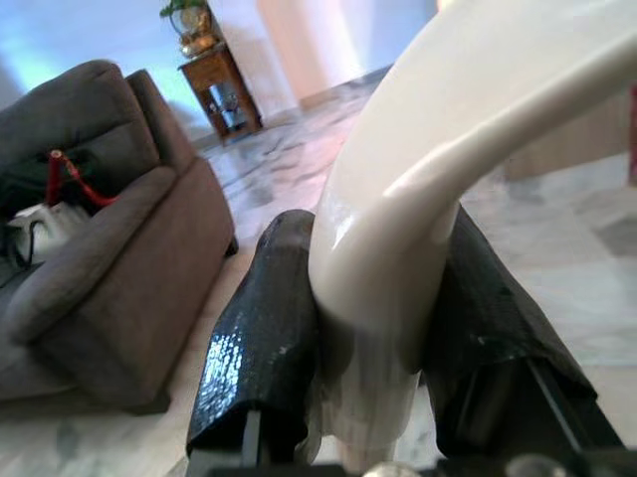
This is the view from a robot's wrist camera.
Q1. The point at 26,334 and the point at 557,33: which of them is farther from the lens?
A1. The point at 26,334.

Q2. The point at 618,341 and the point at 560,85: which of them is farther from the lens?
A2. The point at 618,341.

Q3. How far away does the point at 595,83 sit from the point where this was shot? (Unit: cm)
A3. 6.5 cm.

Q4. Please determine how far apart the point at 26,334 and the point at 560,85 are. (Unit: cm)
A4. 115.3 cm.

